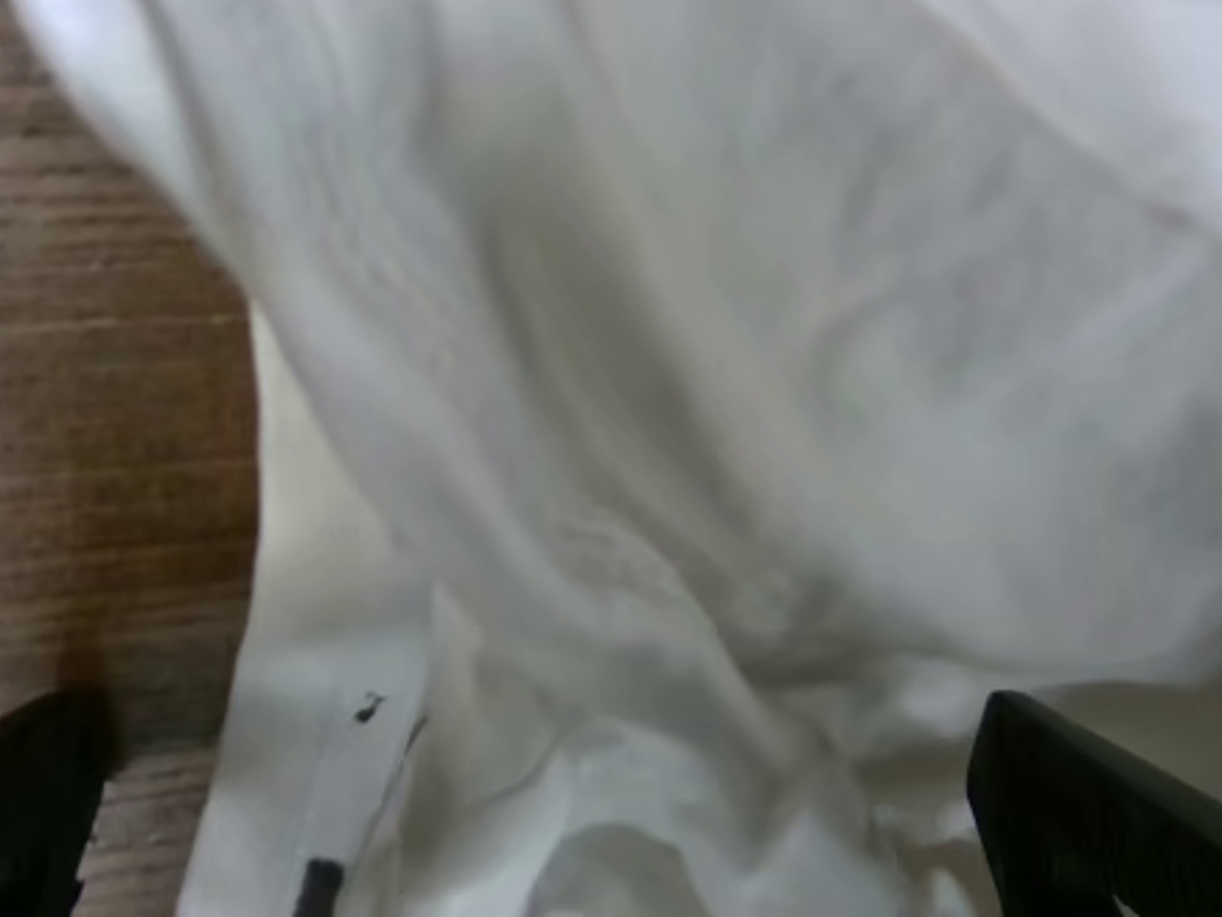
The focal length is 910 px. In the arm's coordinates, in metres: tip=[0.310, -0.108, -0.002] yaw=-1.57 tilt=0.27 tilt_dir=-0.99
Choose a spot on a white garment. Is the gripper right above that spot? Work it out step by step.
White garment: pixel (828, 248)
Spot straight below the gripper: (520, 707)
Gap right in the picture ≈ 0.036 m
Gap up in the picture ≈ 0.049 m
Picture right, in the arm's axes = (cos(yaw), sin(yaw)) = (cos(-1.57), sin(-1.57)) = (0.001, -1.000)
Picture up, in the arm's axes = (-sin(yaw), cos(yaw)) = (1.000, 0.001)
Move = gap right × picture right + gap up × picture up = 0.036 × (0.001, -1.000) + 0.049 × (1.000, 0.001) = (0.049, -0.036) m
New position = tip + move = (0.310, -0.108) + (0.049, -0.036) = (0.359, -0.144) m
Distance to move = √(0.049² + (-0.036)²) = 0.061 m
Lined up (within 0.02 m)? 0.061 ≥ 0.02, so no
